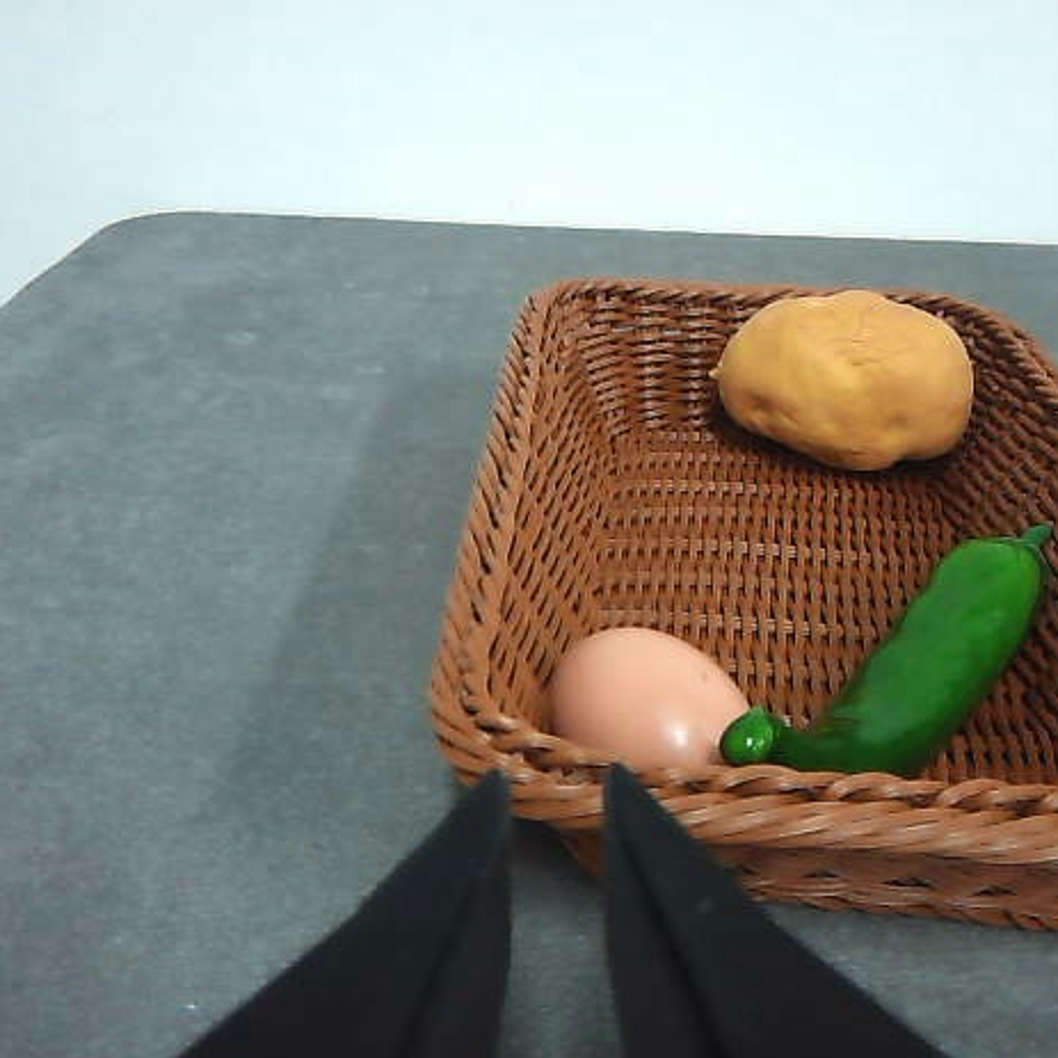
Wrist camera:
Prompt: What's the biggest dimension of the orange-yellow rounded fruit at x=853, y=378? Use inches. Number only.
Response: 3.6

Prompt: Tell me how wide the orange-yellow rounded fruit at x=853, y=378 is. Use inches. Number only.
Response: 2.5

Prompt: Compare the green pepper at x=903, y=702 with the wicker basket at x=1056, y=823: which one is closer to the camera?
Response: wicker basket

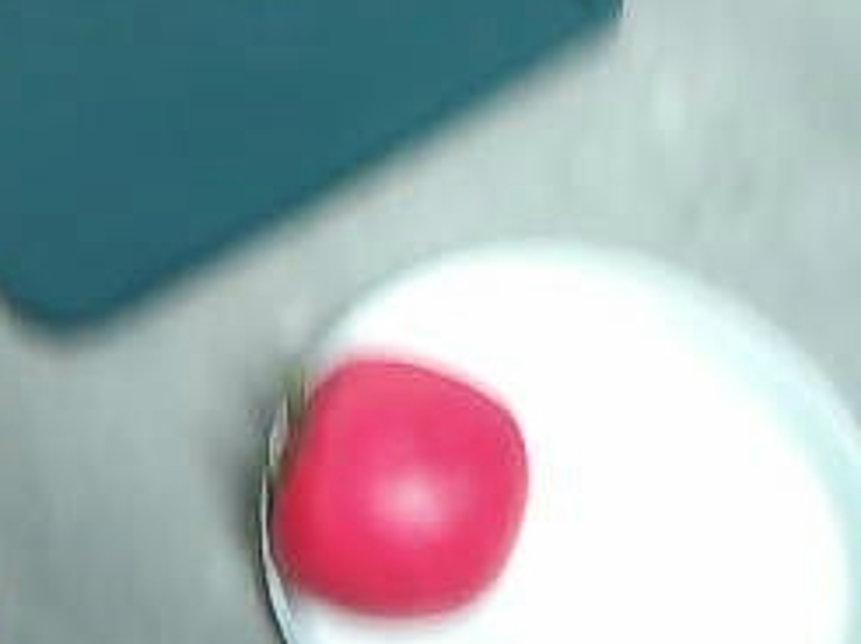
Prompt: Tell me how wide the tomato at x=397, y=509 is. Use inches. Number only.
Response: 2.7

